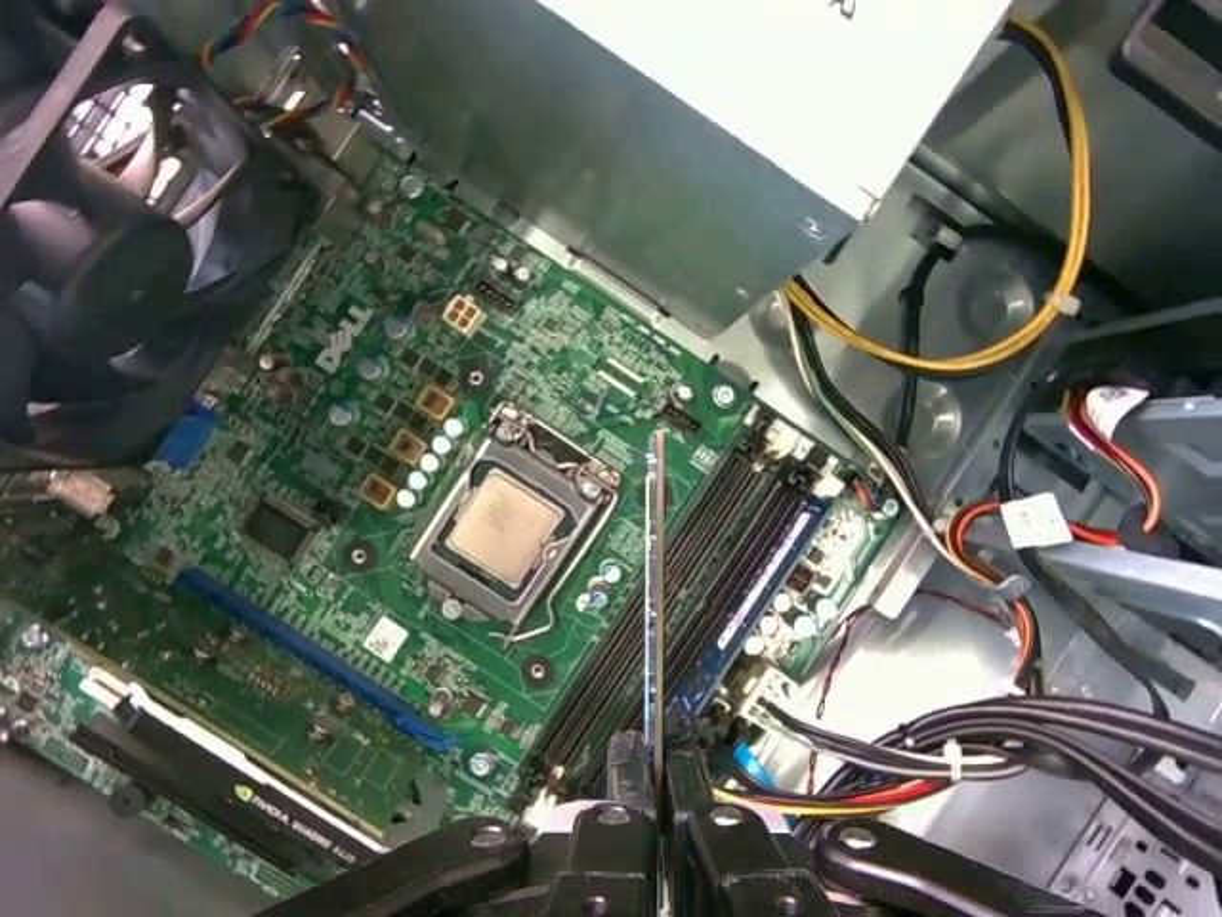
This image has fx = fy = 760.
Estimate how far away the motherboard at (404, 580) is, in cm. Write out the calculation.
Real size ≈ 23.9 cm
Edges: (154, 799), (674, 345)
Apparent size = √((674 − 154)² + (799 − 345)²) = 690 px
Depth = focal length × real size ÷ apparent size = 760 × 23.9 ÷ 690 = 26.3 cm
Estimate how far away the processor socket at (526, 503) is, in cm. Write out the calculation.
Real size ≈ 6.7 cm
Edges: (464, 604), (566, 440)
Apparent size = √((566 − 464)² + (604 − 440)²) = 193 px
Depth = focal length × real size ÷ apparent size = 760 × 6.7 ÷ 193 = 26.4 cm
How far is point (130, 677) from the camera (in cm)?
19.3
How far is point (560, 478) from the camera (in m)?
0.27
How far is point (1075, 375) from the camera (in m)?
0.24
